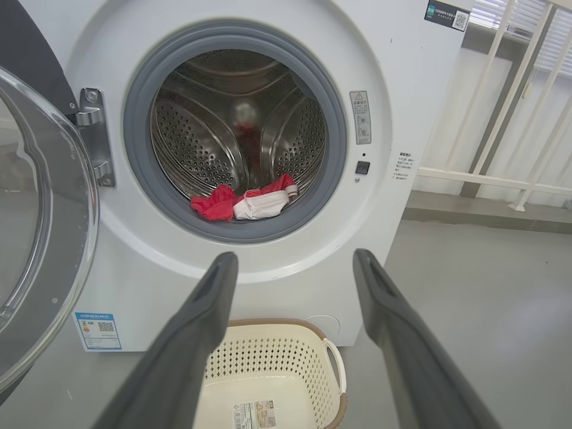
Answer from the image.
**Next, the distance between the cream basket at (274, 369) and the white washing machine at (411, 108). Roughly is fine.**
~57 centimetres.

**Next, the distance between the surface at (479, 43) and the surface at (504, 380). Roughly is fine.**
~134 centimetres.

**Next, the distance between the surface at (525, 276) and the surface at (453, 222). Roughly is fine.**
~43 centimetres.

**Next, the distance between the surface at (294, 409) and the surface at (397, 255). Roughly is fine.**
~70 centimetres.

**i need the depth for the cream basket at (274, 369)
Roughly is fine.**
~62 centimetres.

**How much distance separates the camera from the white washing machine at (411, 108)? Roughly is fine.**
~42 centimetres.

